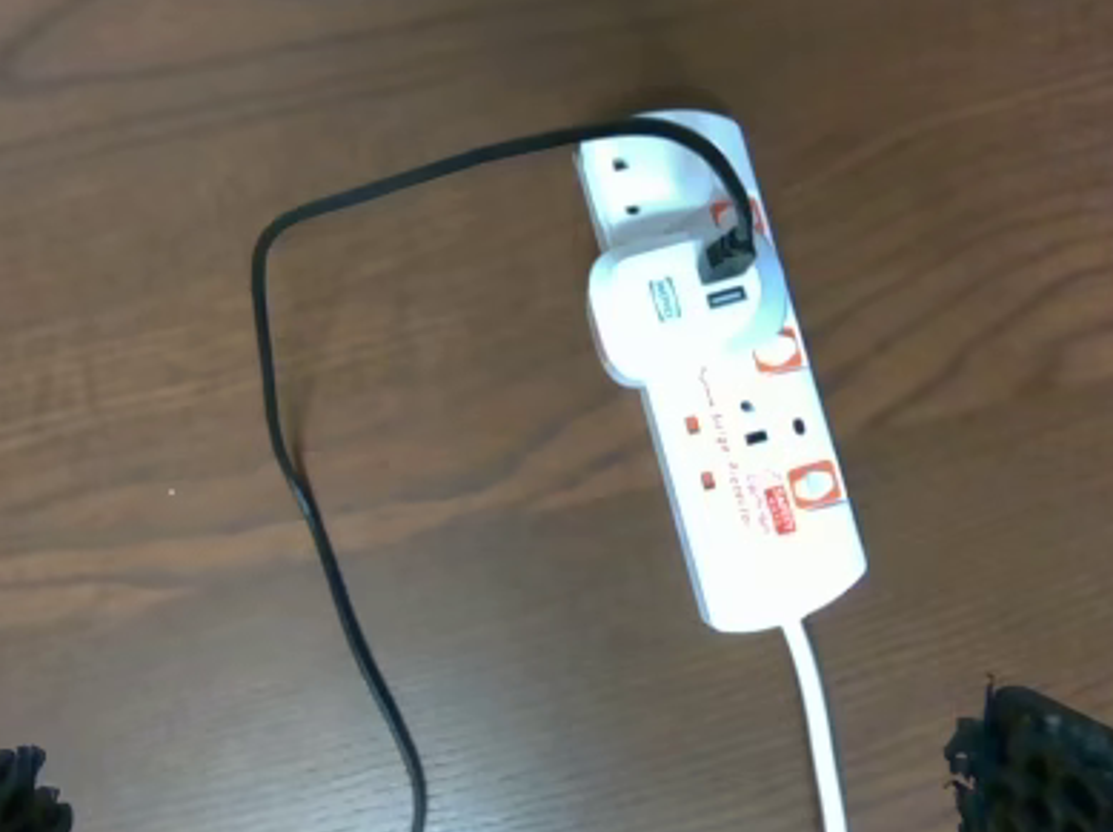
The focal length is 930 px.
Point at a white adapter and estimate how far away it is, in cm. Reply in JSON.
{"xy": [699, 335], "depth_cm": 33.0}
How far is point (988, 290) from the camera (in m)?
0.380
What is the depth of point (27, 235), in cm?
40.4
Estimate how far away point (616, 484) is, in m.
0.383
